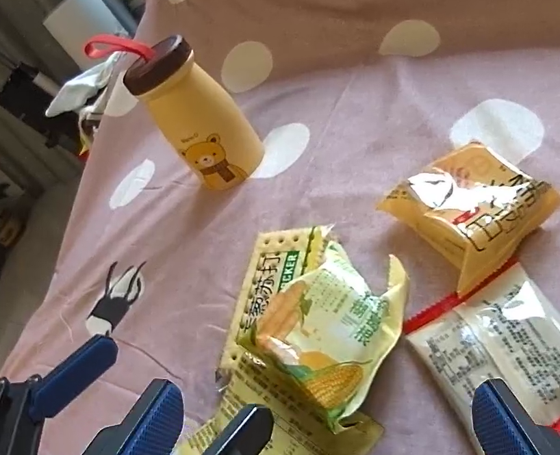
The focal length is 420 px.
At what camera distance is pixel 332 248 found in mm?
237

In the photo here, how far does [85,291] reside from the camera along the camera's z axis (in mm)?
392

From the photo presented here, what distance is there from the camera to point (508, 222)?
0.612 ft

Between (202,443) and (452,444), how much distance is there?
13.6 cm

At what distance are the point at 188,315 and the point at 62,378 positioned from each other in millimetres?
132

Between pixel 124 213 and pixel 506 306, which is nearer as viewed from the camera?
pixel 506 306

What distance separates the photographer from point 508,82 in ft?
0.94

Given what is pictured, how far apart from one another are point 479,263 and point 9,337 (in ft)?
5.76

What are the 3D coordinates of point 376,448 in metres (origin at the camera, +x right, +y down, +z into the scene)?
(0.045, 0.105, 0.178)

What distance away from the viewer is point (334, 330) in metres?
0.20

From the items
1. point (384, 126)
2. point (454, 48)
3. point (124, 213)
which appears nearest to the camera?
point (384, 126)

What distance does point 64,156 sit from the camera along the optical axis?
71.00 inches

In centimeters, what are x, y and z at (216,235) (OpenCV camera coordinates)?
(-5.1, 0.6, 34.1)

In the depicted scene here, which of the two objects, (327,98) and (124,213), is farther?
(124,213)

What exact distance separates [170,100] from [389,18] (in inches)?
9.78

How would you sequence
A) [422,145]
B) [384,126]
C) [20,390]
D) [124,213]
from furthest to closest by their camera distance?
[124,213]
[384,126]
[422,145]
[20,390]

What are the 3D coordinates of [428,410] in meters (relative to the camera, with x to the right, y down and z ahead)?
(0.069, 0.086, 0.177)

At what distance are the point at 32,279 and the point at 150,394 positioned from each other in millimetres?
1787

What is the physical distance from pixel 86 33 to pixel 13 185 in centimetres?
148.9

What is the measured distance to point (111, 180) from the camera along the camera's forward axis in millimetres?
514

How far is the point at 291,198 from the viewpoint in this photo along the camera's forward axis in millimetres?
324

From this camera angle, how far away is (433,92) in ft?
1.04

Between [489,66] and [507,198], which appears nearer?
[507,198]
